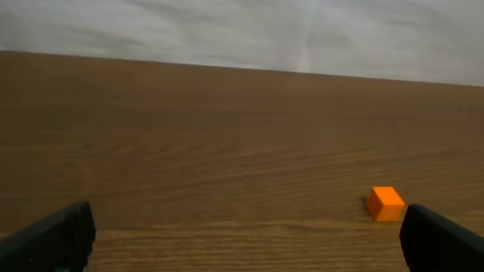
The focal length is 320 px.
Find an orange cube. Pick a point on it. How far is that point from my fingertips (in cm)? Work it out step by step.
Where the fingertips would meet: pixel (244, 224), depth ≈ 9.6 cm
Orange cube: pixel (385, 204), depth ≈ 33.5 cm
Forward = object depth − fingertip depth = 33.5 − 9.6 = 23.9 cm
Right of the fingertips ≈ 14.9 cm
Down from the fingertips ≈ 6.8 cm
Distance = √(forward² + right² + down²) = √(23.9² + 14.9² + 6.8²) = 29.0 cm
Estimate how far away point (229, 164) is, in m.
0.392
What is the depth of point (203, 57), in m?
0.641
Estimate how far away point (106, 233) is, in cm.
28.2
